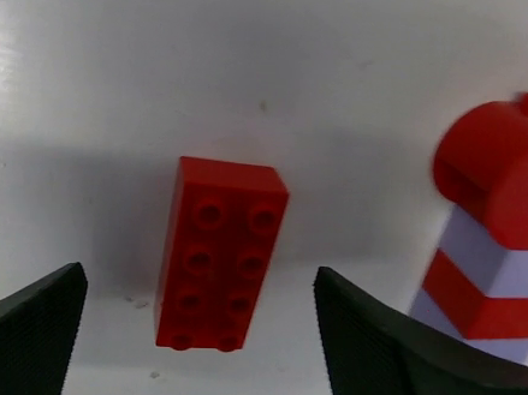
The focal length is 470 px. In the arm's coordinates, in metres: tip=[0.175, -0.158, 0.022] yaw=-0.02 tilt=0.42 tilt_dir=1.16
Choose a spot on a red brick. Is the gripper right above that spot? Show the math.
Red brick: pixel (220, 252)
Spot straight below the gripper: (197, 272)
Error right in the picture ≈ 0.006 m
Error up in the picture ≈ 0.010 m
Picture right, in the arm's axes = (cos(yaw), sin(yaw)) = (cos(-0.02), sin(-0.02)) = (1.000, -0.020)
Picture up, in the arm's axes = (-sin(yaw), cos(yaw)) = (0.020, 1.000)
Move = error right × picture right + error up × picture up = 0.006 × (1.000, -0.020) + 0.010 × (0.020, 1.000) = (0.006, 0.010) m
New position = tip + move = (0.175, -0.158) + (0.006, 0.010) = (0.181, -0.148) m
Distance to move = √(0.006² + 0.010²) = 0.012 m
Lined up (within 0.02 m)? 0.012 < 0.02, so yes
